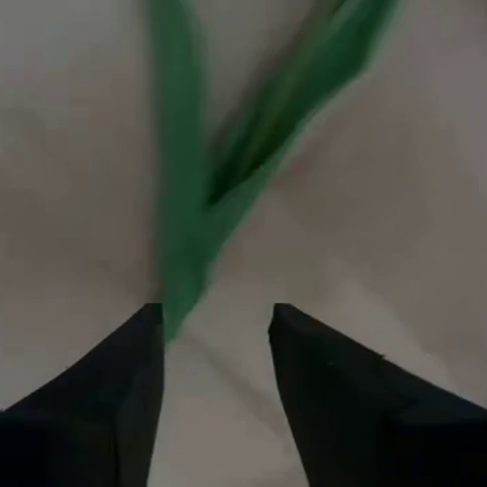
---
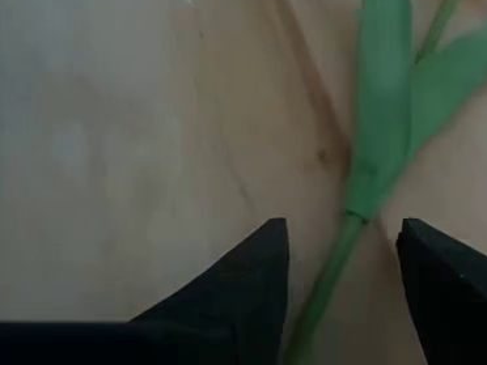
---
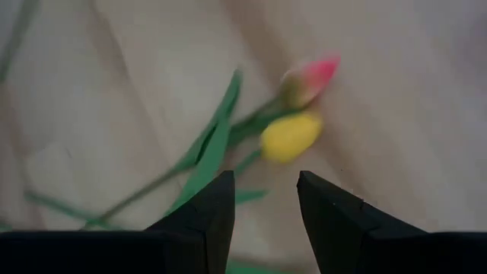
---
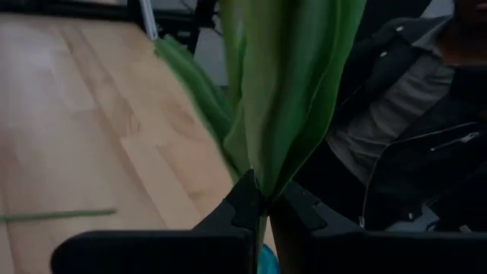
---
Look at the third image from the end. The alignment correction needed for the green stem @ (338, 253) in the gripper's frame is 0.3 cm left and 0.4 cm down.
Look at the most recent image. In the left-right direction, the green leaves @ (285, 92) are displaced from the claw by 0.2 cm right.
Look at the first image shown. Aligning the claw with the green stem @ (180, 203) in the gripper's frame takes 1.0 cm left and 2.4 cm up.
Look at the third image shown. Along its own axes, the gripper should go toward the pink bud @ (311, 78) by 4.1 cm right and 3.2 cm up.
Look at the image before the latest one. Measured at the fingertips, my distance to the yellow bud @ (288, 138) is 8.2 cm.
